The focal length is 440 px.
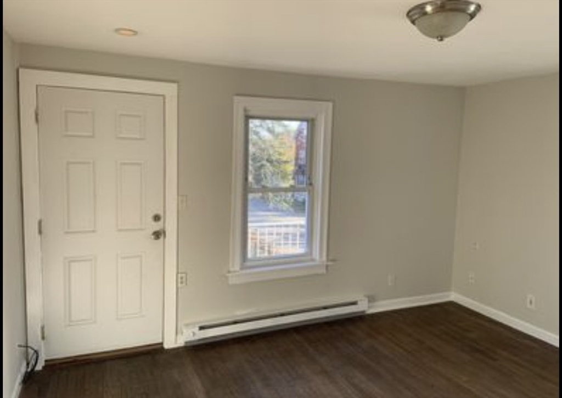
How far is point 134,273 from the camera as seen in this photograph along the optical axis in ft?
10.8

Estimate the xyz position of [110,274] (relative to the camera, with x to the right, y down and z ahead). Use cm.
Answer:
(-125, 55, 322)

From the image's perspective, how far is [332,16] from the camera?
82.4 inches

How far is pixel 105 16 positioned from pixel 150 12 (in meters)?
0.26

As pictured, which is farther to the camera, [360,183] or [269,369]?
[360,183]

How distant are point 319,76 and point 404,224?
166 centimetres

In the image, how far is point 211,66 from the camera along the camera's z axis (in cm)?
334

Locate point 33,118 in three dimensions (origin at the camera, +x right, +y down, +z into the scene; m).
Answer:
(-1.61, -0.52, 2.86)

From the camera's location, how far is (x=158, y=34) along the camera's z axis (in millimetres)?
2486

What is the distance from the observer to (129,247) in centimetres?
326

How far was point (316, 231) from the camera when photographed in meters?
3.93

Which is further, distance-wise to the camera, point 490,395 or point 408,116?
point 408,116

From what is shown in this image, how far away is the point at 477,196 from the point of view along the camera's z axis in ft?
14.1

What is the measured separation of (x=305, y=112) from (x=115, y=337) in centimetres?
233

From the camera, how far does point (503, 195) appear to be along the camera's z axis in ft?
13.1

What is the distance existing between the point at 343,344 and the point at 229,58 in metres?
2.38

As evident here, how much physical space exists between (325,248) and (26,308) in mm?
2348

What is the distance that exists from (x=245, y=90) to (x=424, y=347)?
8.21ft

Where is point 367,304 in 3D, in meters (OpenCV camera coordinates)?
(0.82, 0.99, 4.14)

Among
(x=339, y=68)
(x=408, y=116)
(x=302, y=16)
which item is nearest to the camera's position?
(x=302, y=16)

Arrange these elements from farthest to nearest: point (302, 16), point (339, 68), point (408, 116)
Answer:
point (408, 116) → point (339, 68) → point (302, 16)

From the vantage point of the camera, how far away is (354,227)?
406 cm
